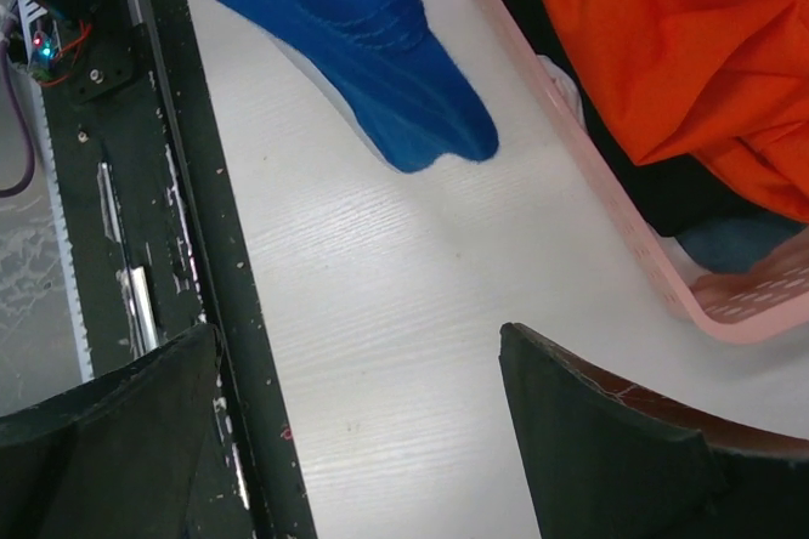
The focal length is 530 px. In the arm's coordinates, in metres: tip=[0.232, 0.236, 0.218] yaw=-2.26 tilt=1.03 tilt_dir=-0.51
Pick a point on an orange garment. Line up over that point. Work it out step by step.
Orange garment: at (728, 66)
Where the gripper would land: (450, 333)
Error right in the picture ≈ 0.142 m
Error up in the picture ≈ 0.122 m
Picture right, in the arm's axes = (cos(yaw), sin(yaw)) = (cos(-2.26), sin(-2.26)) = (-0.636, -0.772)
Picture up, in the arm's axes = (-sin(yaw), cos(yaw)) = (0.772, -0.636)
Move = error right * picture right + error up * picture up = 0.142 * (-0.636, -0.772) + 0.122 * (0.772, -0.636) = (0.004, -0.187) m
Target = tip + move = (0.232, 0.236) + (0.004, -0.187) = (0.236, 0.049) m
Length of the move = sqrt(0.004^2 + (-0.187)^2) = 0.187 m
Lined up already (within 0.02 m)? 0.187 >= 0.02, so no
